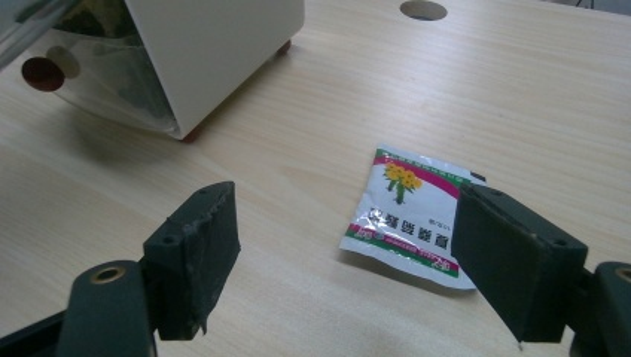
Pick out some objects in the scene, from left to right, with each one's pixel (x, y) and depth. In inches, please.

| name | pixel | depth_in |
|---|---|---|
| white storage box | [180, 60] | 6.6 |
| white medicine packet | [404, 219] | 6.7 |

